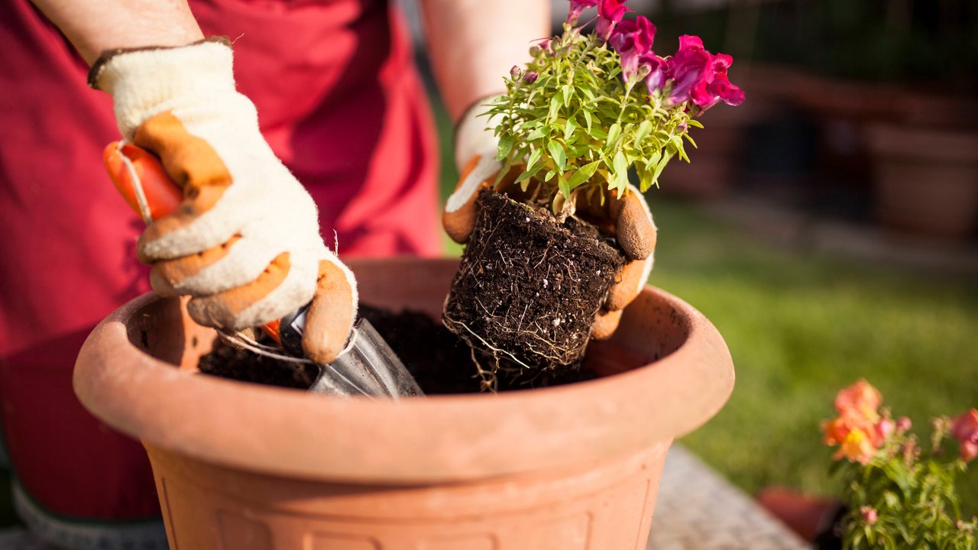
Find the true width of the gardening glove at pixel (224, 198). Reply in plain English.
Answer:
Around 10.8 centimeters, I'd say.
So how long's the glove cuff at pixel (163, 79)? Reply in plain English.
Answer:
I'd say 9.1 centimeters.
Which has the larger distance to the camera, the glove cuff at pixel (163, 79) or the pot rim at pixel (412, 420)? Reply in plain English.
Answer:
The glove cuff sits farther back.
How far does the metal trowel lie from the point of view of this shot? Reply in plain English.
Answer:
I'd estimate 67.6 centimeters.
